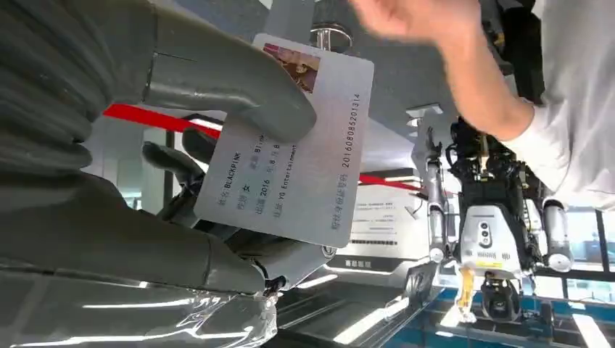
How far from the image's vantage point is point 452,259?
80.00 inches

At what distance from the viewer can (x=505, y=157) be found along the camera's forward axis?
190.3 centimetres

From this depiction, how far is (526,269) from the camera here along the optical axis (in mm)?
1736

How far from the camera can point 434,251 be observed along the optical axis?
6.784 feet

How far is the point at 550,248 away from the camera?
1693 mm

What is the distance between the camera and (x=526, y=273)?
5.664 feet

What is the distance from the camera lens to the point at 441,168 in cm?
214.8
